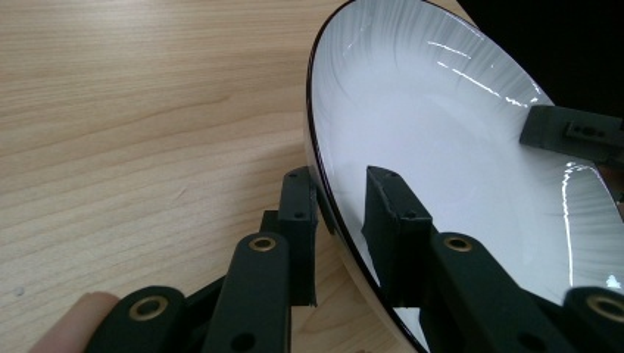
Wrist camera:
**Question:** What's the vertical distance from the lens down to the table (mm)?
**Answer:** About 151 mm.

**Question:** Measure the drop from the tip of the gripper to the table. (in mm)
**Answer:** About 60 mm.

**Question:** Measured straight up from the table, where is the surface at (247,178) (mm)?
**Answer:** About 0 mm.

